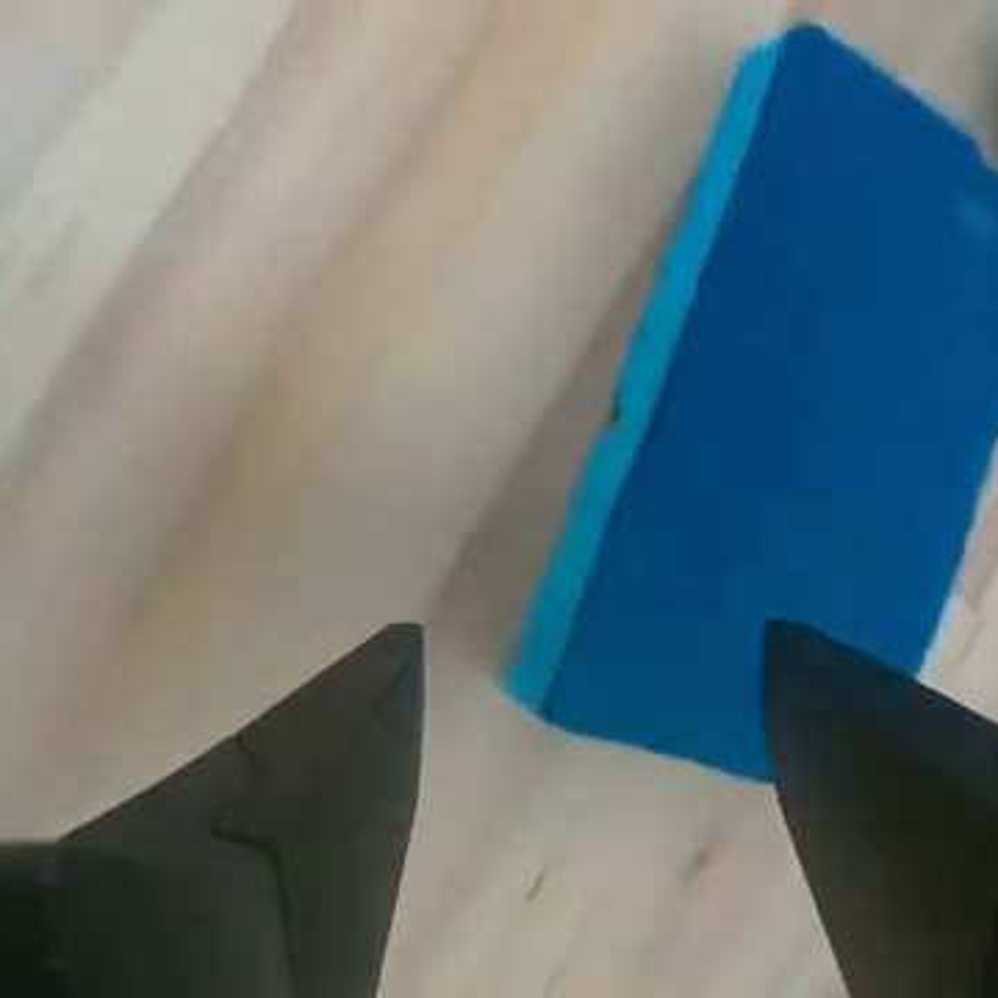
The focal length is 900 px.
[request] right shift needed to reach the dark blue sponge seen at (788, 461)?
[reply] yes
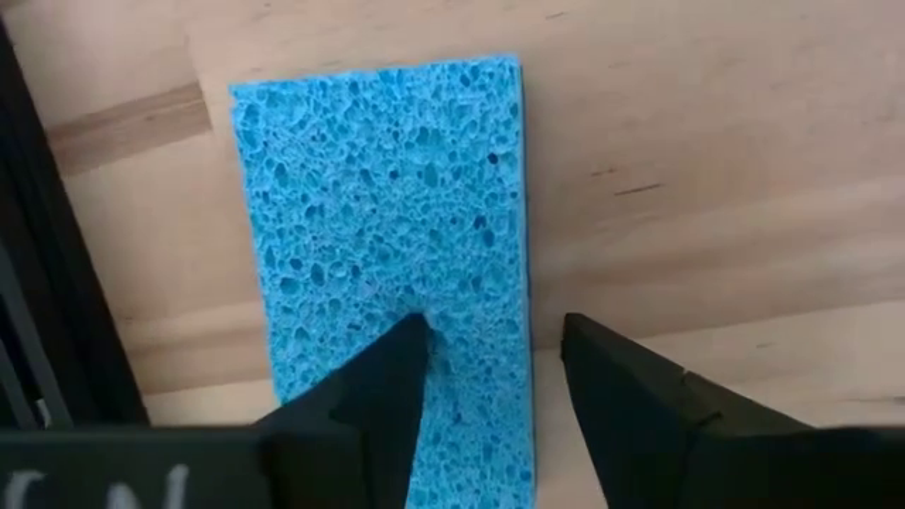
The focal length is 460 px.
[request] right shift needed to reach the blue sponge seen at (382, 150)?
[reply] no
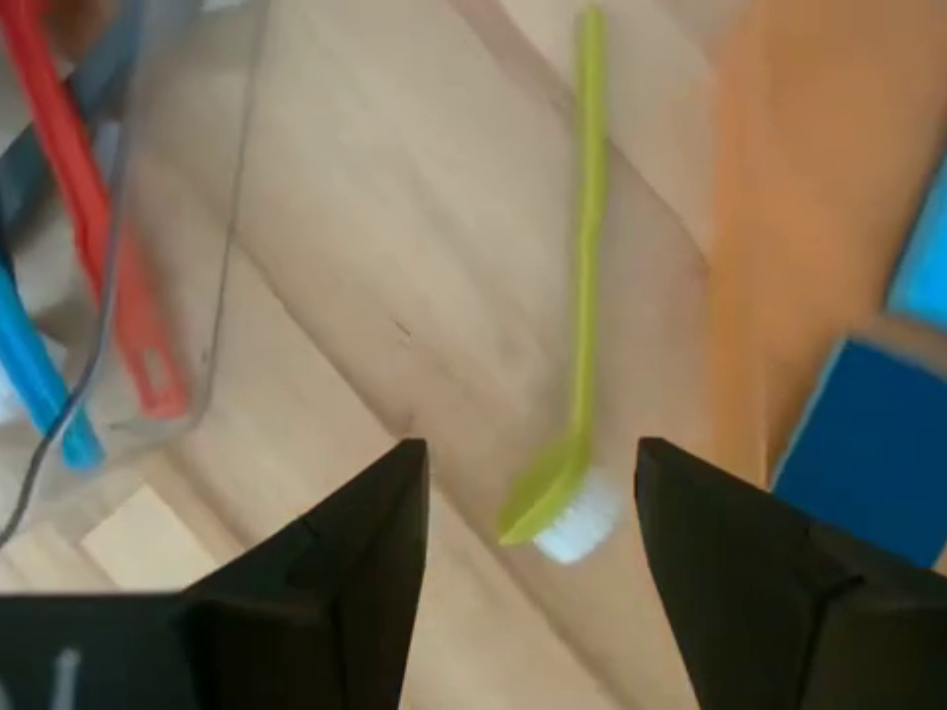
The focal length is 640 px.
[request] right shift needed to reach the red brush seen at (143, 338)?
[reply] no
